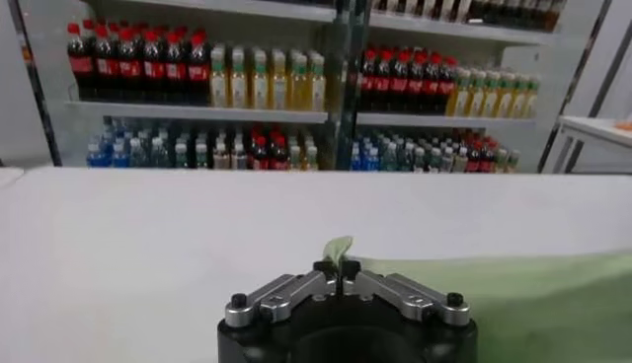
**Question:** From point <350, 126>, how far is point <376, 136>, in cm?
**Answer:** 32.8 centimeters

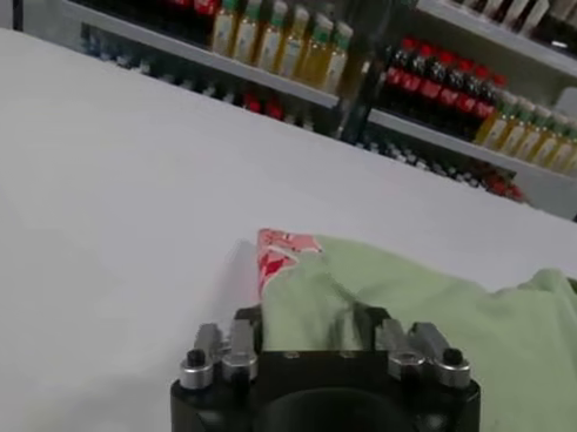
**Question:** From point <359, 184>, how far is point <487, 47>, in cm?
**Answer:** 139.5 centimeters

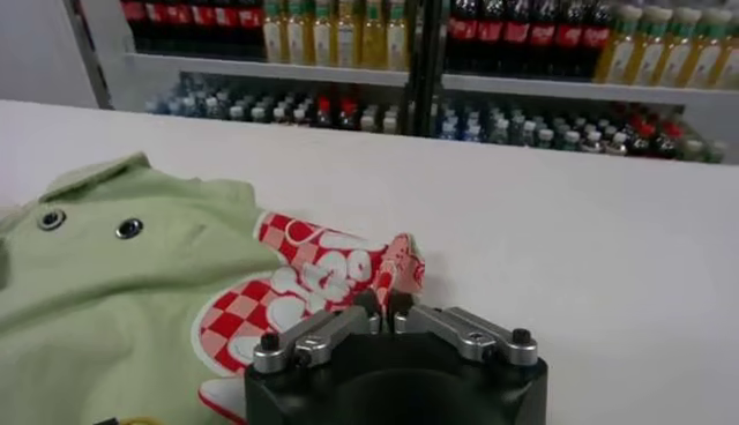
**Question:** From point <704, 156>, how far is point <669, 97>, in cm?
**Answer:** 24.1 centimeters

